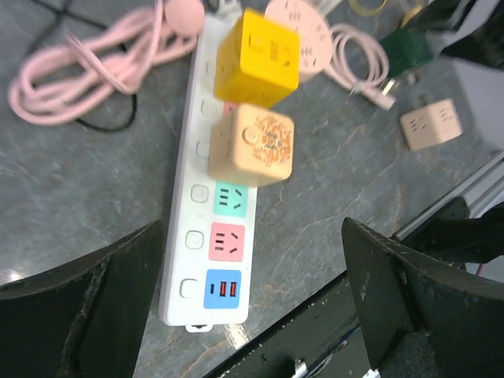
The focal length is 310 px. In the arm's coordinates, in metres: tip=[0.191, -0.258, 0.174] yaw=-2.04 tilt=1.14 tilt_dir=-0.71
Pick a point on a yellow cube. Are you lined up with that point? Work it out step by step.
Yellow cube: pixel (257, 55)
Where the gripper would land if lowered straight down: (182, 239)
Offset right in the image ≈ 0.041 m
Offset up in the image ≈ 0.152 m
Image right, in the arm's axes = (cos(yaw), sin(yaw)) = (cos(-2.04), sin(-2.04)) = (-0.452, -0.892)
Image up, in the arm's axes = (-sin(yaw), cos(yaw)) = (0.892, -0.452)
Move = offset right · image right + offset up · image up = 0.041 · (-0.452, -0.892) + 0.152 · (0.892, -0.452) = (0.117, -0.105) m
New position = tip + move = (0.191, -0.258) + (0.117, -0.105) = (0.308, -0.363) m
Distance to move = √(0.117² + (-0.105)²) = 0.157 m
Lined up (within 0.02 m)? 0.157 ≥ 0.02, so no
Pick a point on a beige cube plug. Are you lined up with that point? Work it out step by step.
Beige cube plug: pixel (253, 139)
Where the gripper would land if lowered straight down: (182, 239)
Offset right in the image ≈ 0.036 m
Offset up in the image ≈ 0.075 m
Image right, in the arm's axes = (cos(yaw), sin(yaw)) = (cos(-2.04), sin(-2.04)) = (-0.452, -0.892)
Image up, in the arm's axes = (-sin(yaw), cos(yaw)) = (0.892, -0.452)
Move = offset right · image right + offset up · image up = 0.036 · (-0.452, -0.892) + 0.075 · (0.892, -0.452) = (0.051, -0.066) m
New position = tip + move = (0.191, -0.258) + (0.051, -0.066) = (0.242, -0.324) m
Distance to move = √(0.051² + (-0.066)²) = 0.083 m
Lined up (within 0.02 m)? 0.083 ≥ 0.02, so no
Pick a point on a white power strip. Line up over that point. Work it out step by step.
White power strip: pixel (205, 287)
Where the gripper would land if lowered straight down: (182, 239)
Offset right in the image ≈ 0.022 m
Offset up in the image ≈ -0.041 m
Image right, in the arm's axes = (cos(yaw), sin(yaw)) = (cos(-2.04), sin(-2.04)) = (-0.452, -0.892)
Image up, in the arm's axes = (-sin(yaw), cos(yaw)) = (0.892, -0.452)
Move = offset right · image right + offset up · image up = 0.022 · (-0.452, -0.892) + (-0.041) · (0.892, -0.452) = (-0.047, -0.001) m
New position = tip + move = (0.191, -0.258) + (-0.047, -0.001) = (0.144, -0.259) m
Distance to move = √((-0.047)² + (-0.001)²) = 0.047 m
Lined up before the move (within 0.02 m)? 0.047 ≥ 0.02, so no
